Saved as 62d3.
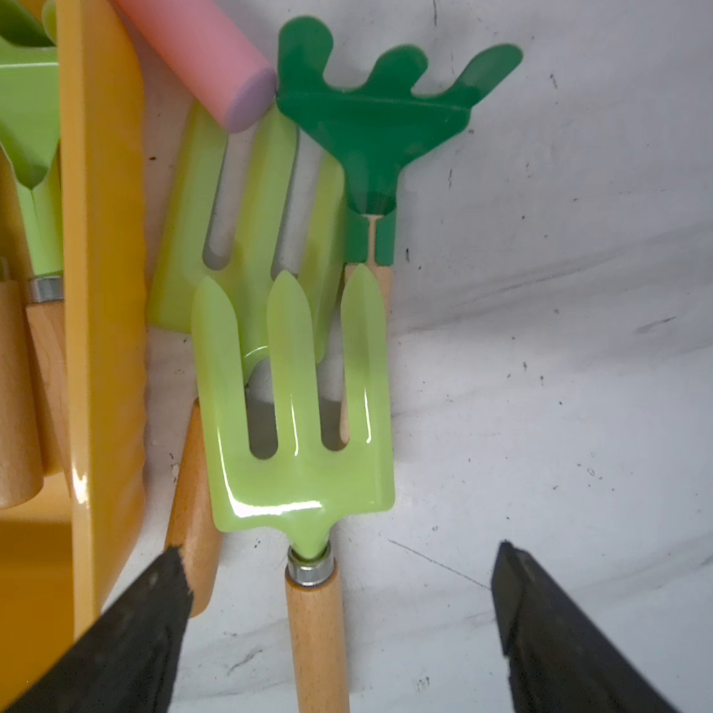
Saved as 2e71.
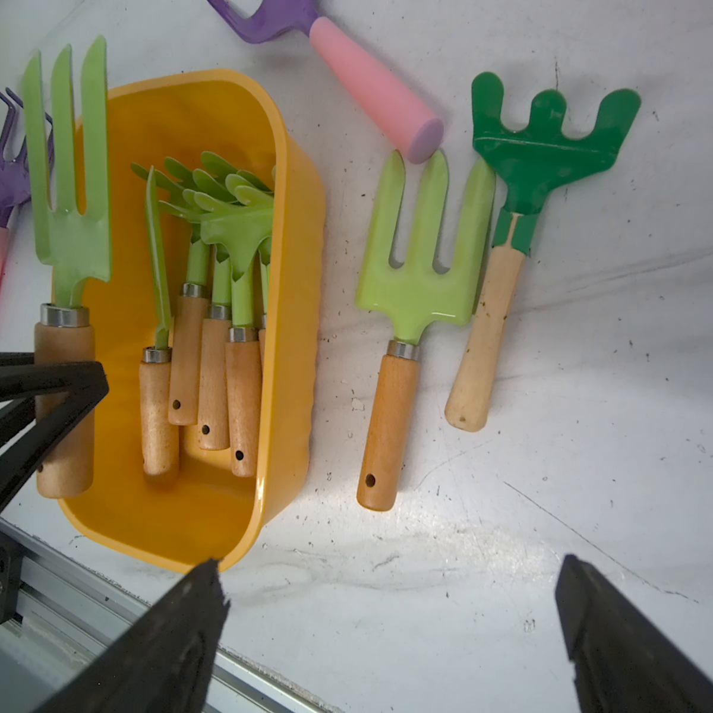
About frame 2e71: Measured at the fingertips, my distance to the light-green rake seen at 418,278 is 0.16 metres.
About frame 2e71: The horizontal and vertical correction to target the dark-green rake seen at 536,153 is 0.07 metres to the right and 0.08 metres up.
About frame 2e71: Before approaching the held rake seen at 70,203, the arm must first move 0.15 metres to the left and 0.06 metres up.
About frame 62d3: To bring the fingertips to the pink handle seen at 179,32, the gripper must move 0.05 metres to the left, 0.11 metres up and 0.10 metres forward.
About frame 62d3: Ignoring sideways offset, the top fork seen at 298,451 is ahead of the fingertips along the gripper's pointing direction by 0.06 metres.
